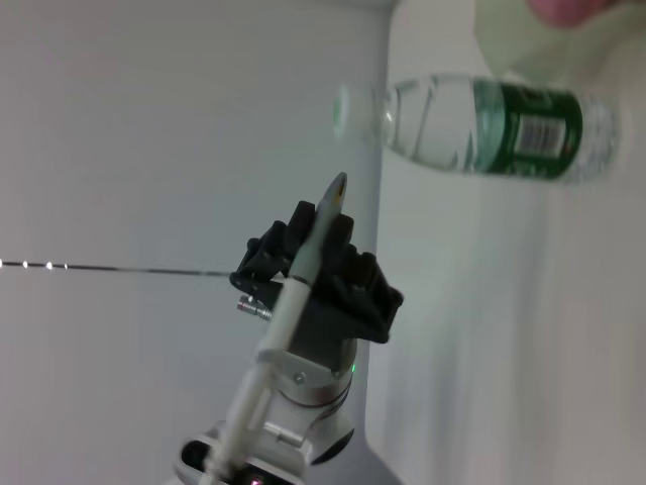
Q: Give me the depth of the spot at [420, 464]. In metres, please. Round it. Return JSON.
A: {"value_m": 0.66}
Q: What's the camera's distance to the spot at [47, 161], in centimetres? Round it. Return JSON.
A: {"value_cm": 78}
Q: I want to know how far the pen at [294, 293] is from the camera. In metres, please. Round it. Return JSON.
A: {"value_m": 0.37}
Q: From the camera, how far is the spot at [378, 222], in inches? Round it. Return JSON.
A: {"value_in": 34}
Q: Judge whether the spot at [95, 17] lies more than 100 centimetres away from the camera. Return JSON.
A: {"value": false}
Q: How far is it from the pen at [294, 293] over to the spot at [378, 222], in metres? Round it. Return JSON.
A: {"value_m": 0.51}
